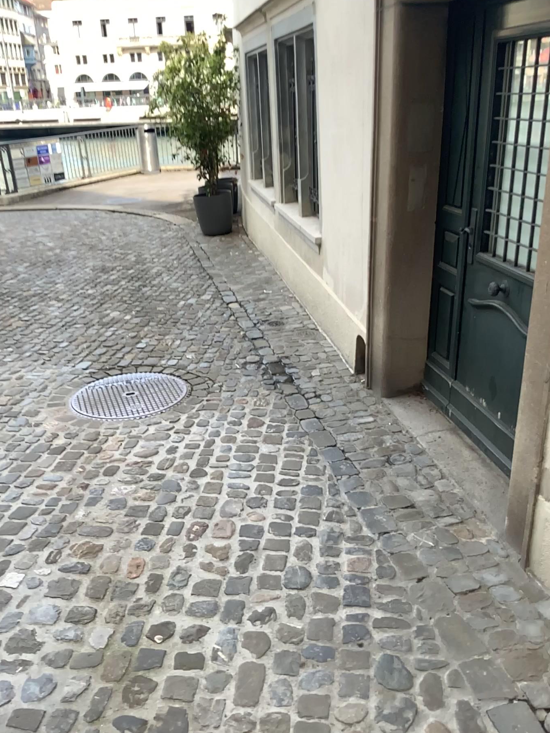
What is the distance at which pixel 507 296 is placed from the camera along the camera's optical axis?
2.71 meters

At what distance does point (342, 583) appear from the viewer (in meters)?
2.29

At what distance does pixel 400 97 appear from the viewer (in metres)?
3.11

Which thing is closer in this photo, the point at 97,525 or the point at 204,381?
the point at 97,525

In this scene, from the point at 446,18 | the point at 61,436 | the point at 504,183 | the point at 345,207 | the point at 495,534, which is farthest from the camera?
the point at 345,207

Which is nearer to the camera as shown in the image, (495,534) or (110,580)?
(110,580)

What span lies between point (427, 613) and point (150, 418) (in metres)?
1.97

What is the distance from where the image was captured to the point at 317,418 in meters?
3.55

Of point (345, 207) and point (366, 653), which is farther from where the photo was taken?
point (345, 207)

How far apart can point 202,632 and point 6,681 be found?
23.2 inches

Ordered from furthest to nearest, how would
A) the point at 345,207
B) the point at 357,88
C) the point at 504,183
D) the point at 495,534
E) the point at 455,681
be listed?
1. the point at 345,207
2. the point at 357,88
3. the point at 504,183
4. the point at 495,534
5. the point at 455,681

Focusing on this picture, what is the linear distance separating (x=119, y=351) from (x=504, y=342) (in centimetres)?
281

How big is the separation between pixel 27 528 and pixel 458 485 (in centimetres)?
184

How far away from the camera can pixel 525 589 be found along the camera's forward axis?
7.29 feet

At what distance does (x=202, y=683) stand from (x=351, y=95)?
328cm

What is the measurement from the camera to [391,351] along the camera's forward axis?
12.0ft

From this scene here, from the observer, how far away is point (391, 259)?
3.45 m

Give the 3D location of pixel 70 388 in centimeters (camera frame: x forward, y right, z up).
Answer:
(405, -128, -13)

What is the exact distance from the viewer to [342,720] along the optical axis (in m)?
1.76

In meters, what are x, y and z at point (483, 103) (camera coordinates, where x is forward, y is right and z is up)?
(2.76, 0.89, 1.12)

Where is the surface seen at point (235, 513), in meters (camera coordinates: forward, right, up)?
(2.72, -0.17, -0.62)

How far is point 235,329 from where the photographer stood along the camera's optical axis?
4.97 metres

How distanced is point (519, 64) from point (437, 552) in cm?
192
